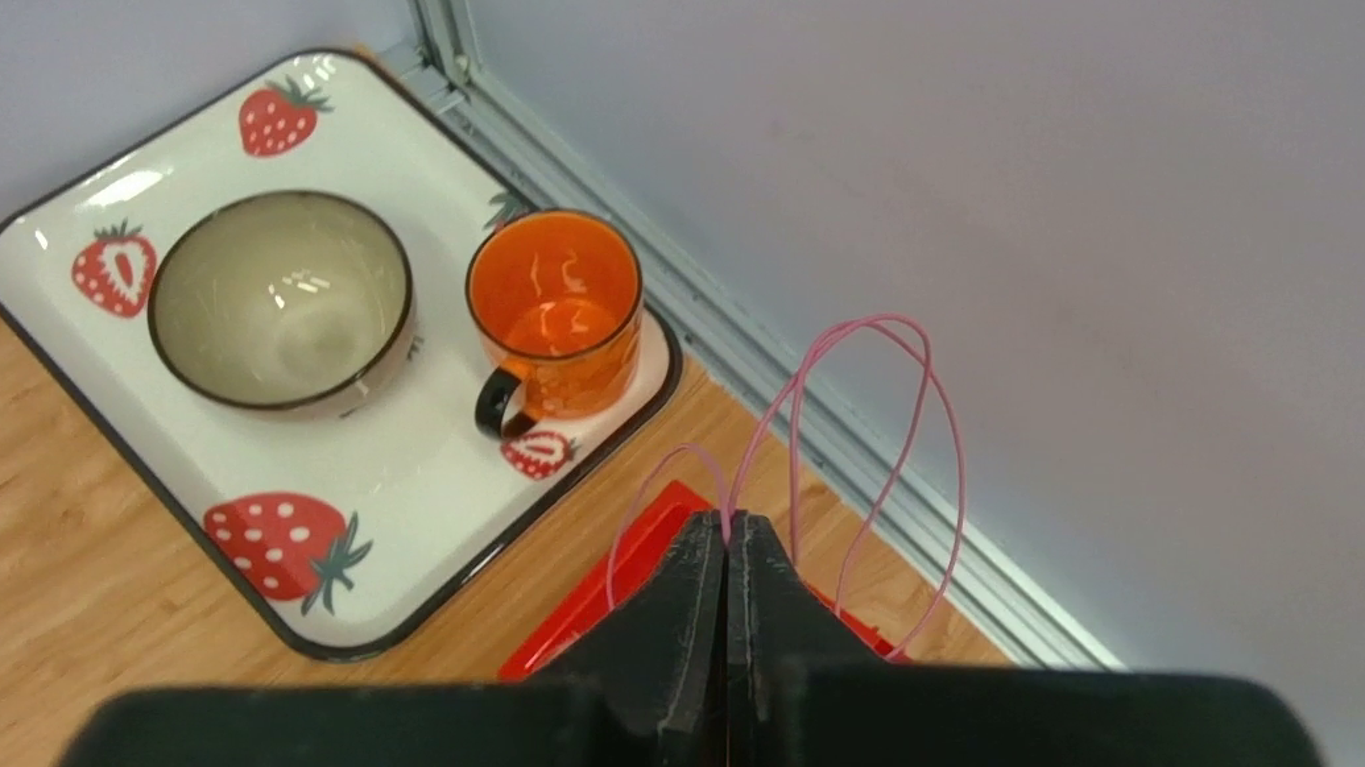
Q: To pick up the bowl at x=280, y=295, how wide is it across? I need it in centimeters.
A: approximately 12.9 centimeters
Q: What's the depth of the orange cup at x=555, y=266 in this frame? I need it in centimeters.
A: approximately 46.5 centimeters
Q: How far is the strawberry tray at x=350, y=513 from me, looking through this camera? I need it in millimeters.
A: approximately 459 millimeters
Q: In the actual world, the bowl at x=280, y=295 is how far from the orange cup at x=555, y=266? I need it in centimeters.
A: approximately 15.4 centimeters
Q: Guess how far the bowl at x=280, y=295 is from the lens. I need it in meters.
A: approximately 0.468 meters
